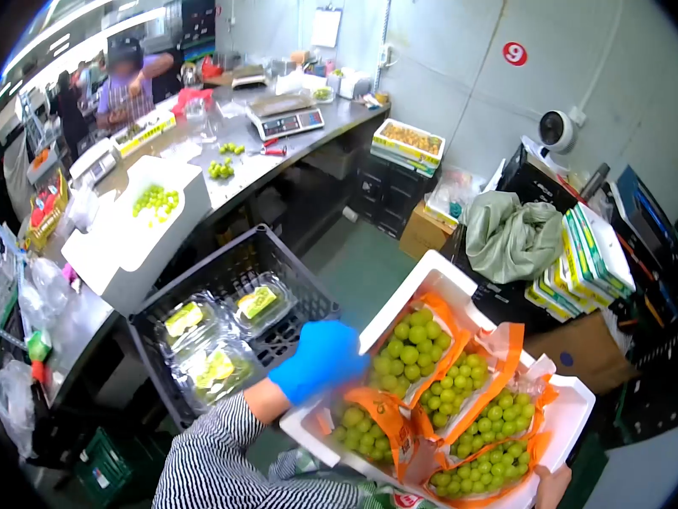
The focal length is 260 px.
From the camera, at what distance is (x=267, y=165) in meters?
1.013

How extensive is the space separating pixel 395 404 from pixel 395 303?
0.174 meters

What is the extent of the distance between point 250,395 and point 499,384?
411 mm

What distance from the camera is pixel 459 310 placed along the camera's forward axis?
416 millimetres

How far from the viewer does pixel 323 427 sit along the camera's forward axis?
0.324 meters

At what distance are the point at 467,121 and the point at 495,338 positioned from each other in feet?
5.584

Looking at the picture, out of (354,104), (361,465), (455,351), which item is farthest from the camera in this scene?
(354,104)

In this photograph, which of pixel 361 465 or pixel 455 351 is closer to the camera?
pixel 361 465

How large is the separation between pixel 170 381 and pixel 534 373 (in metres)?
0.812

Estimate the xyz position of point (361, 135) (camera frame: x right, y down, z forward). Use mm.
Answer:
(155, -849, 1714)

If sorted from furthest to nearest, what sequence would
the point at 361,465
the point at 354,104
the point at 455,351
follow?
the point at 354,104 > the point at 455,351 > the point at 361,465

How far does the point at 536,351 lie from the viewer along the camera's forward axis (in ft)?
4.118

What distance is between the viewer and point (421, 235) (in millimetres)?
1789

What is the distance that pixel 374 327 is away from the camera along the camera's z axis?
34.9 cm

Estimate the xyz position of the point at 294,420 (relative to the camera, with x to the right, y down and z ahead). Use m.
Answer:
(-0.063, 0.223, 0.295)

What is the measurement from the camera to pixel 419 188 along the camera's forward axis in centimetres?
156.7

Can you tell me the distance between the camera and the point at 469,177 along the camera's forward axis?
1.626m

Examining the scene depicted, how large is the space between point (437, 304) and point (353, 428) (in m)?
0.262

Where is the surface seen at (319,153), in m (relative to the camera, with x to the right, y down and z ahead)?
(-0.152, -0.767, 1.870)

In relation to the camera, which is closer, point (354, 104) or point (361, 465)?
point (361, 465)

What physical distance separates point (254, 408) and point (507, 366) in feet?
1.421

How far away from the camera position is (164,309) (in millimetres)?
583
